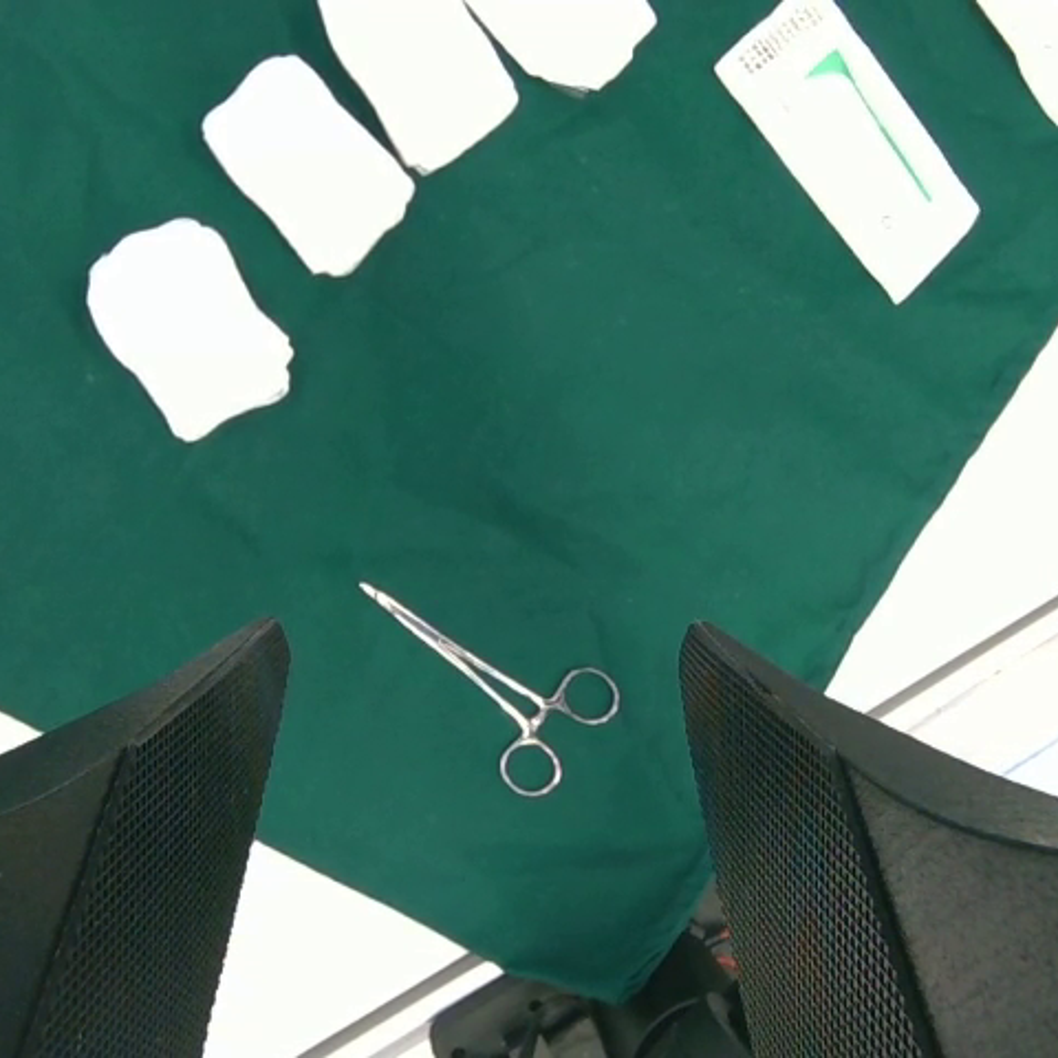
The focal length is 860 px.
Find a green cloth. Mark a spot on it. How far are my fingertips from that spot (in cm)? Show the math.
Where the fingertips would meet: pixel (481, 654), depth ≈ 14.9 cm
Green cloth: pixel (613, 402), depth ≈ 36.4 cm
Forward = object depth - fingertip depth = 36.4 - 14.9 = 21.5 cm
Right of the fingertips ≈ 5.4 cm
Down from the fingertips ≈ -7.7 cm
Distance = √(forward² + right² + down²) = √(21.5² + 5.4² + (-7.7)²) = 23.5 cm
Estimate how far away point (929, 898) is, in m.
0.07
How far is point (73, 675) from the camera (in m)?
0.34
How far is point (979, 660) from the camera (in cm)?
41.7
